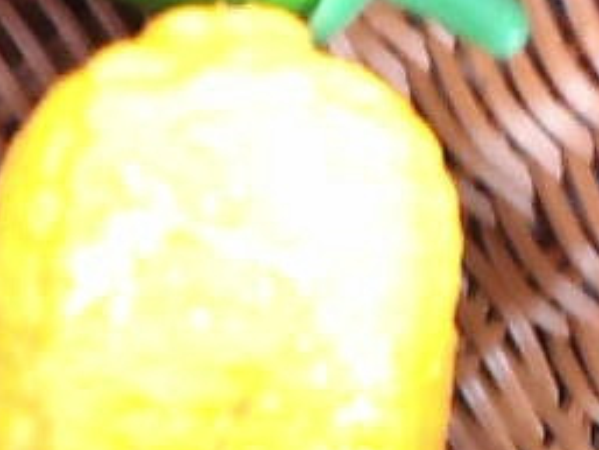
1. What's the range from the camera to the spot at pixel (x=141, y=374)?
88 millimetres.
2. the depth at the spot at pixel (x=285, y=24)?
103 millimetres.
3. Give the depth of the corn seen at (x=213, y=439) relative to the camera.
89 millimetres.
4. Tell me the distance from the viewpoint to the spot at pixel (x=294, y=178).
91 millimetres.
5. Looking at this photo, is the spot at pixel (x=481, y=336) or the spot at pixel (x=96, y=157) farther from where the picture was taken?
The spot at pixel (x=481, y=336).
